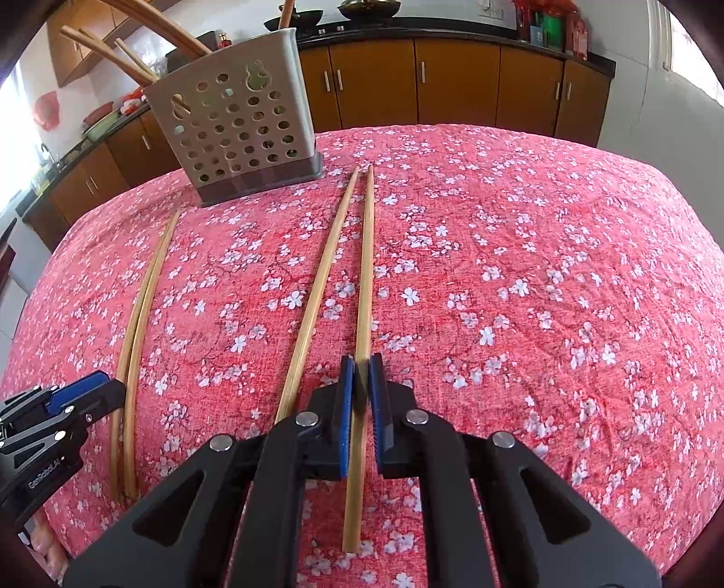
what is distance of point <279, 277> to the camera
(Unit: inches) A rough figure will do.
7 in
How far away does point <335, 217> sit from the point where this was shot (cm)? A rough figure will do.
19 cm
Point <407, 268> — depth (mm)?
163 mm
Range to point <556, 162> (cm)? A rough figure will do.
24 cm
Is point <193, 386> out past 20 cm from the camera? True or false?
False
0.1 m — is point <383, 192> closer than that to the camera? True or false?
False
